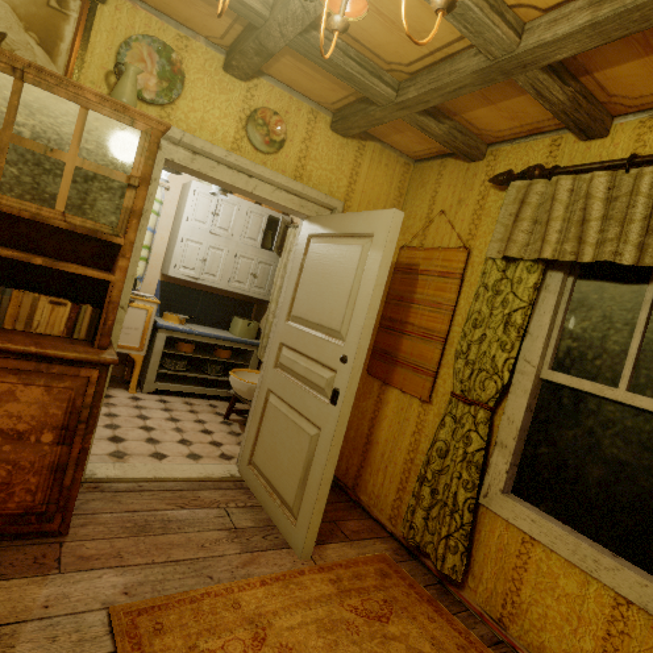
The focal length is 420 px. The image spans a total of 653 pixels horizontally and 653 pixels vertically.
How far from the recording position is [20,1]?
221cm

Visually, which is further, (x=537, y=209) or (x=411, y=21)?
(x=537, y=209)

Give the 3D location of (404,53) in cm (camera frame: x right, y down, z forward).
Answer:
(43, -148, 225)

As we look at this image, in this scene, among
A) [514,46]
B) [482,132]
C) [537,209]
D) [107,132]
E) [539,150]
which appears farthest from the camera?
[482,132]

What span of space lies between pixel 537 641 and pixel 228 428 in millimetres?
3142

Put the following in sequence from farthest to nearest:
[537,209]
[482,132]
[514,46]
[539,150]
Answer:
[482,132] → [539,150] → [537,209] → [514,46]

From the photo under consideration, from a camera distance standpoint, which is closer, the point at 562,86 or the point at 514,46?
the point at 514,46

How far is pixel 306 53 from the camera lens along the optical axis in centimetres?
232

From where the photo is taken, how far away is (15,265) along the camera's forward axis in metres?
2.32

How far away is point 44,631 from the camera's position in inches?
66.0

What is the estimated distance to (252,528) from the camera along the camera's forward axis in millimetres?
2718

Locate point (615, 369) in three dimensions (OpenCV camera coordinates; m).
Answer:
(1.49, 0.22, 2.13)

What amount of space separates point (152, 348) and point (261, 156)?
280cm

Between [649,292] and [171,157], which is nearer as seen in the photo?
[649,292]

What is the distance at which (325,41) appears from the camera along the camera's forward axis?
226 centimetres

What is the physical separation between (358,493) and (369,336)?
165cm

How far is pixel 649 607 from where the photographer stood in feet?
5.74

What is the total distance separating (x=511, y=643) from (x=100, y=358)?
2.59 metres

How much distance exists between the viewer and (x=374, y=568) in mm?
2596

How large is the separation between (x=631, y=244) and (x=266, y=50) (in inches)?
85.9

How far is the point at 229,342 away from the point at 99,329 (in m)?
2.94

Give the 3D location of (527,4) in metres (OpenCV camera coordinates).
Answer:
(0.84, -1.35, 1.72)

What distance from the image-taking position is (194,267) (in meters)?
4.95
